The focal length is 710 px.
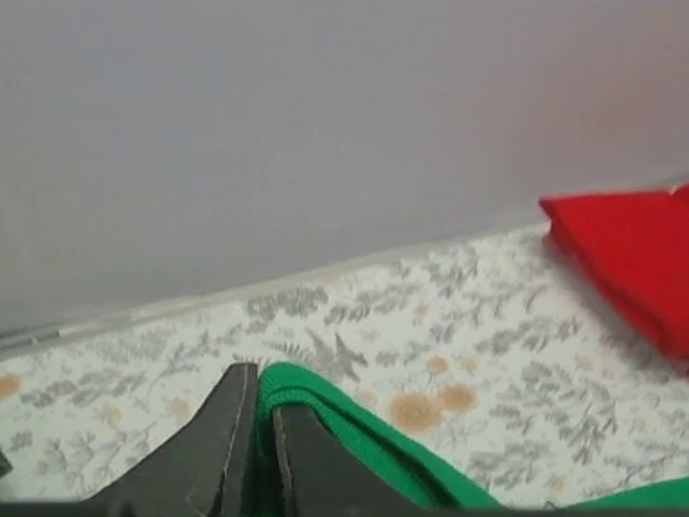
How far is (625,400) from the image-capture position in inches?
23.47

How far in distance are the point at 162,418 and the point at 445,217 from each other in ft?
1.233

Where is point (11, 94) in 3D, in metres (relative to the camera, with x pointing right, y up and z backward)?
(-0.253, 0.125, -0.518)

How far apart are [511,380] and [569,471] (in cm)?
9.2

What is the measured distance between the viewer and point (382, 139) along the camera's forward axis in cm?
68.2

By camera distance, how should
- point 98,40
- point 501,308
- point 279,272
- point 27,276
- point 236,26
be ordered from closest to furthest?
point 98,40
point 236,26
point 27,276
point 501,308
point 279,272

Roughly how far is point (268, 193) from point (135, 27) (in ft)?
0.656

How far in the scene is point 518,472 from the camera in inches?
21.18

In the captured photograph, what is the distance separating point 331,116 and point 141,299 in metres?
0.256

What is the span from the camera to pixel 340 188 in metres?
0.697

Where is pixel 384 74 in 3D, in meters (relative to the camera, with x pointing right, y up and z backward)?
(0.033, 0.161, -0.641)

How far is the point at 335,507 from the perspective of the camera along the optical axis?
0.253ft

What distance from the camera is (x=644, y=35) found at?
0.732 m

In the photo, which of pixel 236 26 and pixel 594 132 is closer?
pixel 236 26

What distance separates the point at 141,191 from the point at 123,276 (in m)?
0.094

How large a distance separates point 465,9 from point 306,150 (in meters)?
0.181

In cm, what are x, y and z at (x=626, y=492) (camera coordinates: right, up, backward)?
(20.5, -17.1, -52.7)

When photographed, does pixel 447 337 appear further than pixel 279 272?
No

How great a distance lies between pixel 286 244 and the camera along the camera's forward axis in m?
0.713

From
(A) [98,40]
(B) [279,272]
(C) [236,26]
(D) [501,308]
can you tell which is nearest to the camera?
(A) [98,40]

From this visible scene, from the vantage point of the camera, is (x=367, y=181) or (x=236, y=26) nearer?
(x=236, y=26)

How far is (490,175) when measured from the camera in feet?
2.510

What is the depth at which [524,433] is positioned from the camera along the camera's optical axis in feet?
1.861
